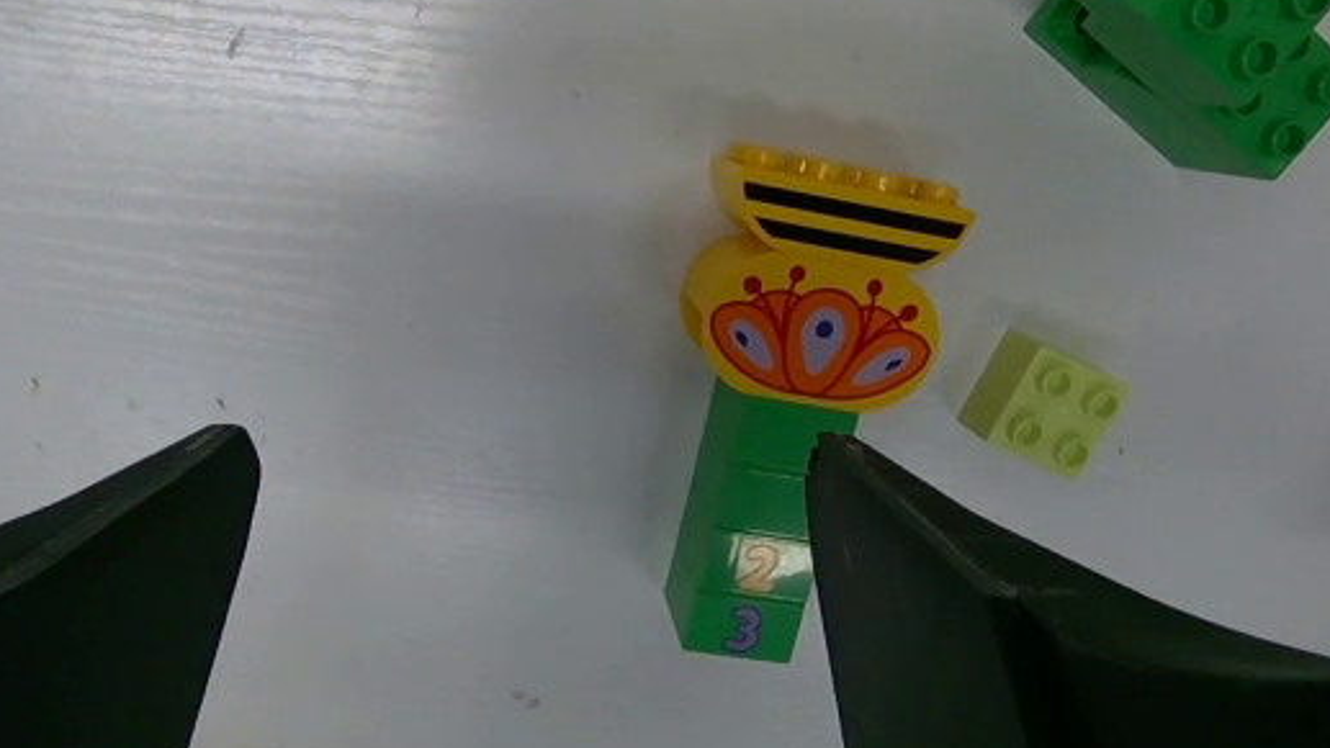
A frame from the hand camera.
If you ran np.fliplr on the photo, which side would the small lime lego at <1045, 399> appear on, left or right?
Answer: Left
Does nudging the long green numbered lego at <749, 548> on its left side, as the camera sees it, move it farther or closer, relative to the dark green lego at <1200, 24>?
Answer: Closer
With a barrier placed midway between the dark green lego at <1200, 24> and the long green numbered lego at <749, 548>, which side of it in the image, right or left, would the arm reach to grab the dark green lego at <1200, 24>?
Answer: Right
